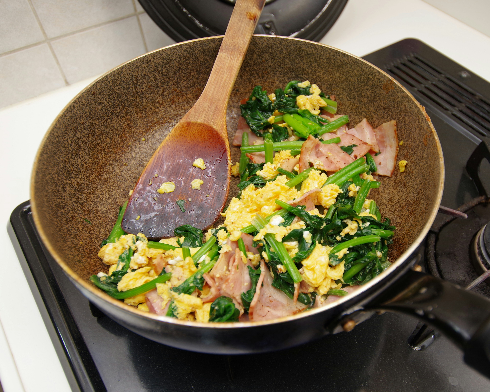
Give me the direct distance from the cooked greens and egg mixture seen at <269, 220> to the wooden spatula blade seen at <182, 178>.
7.8 cm
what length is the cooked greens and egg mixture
21.0 cm
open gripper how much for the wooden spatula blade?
6.5 cm
